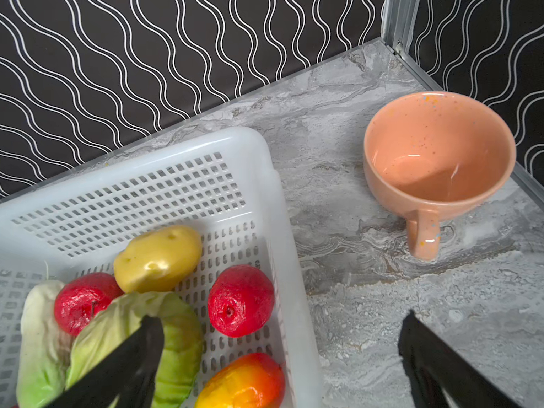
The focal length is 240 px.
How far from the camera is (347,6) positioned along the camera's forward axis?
374 mm

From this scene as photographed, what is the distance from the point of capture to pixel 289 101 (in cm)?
38.1

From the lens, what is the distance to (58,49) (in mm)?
334

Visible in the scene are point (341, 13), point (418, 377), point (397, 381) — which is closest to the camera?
point (418, 377)

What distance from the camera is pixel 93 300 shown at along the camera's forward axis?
9.51 inches

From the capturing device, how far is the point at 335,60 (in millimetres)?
392

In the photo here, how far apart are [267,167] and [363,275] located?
0.480 ft

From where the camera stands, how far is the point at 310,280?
0.844ft

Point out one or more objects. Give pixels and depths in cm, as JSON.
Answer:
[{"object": "basket", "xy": [101, 184], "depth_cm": 23.3}]

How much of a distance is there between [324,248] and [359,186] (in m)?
0.09

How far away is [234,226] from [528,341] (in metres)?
0.29

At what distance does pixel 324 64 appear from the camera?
1.366 ft

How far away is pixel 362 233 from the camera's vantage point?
0.26m

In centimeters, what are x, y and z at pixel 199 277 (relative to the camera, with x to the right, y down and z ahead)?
(-8.1, 7.7, 27.6)

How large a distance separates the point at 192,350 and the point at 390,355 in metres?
0.17

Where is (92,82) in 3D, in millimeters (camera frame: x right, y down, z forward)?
(-278, -177, 375)

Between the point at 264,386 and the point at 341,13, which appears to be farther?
the point at 341,13

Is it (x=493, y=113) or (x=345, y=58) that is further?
(x=345, y=58)
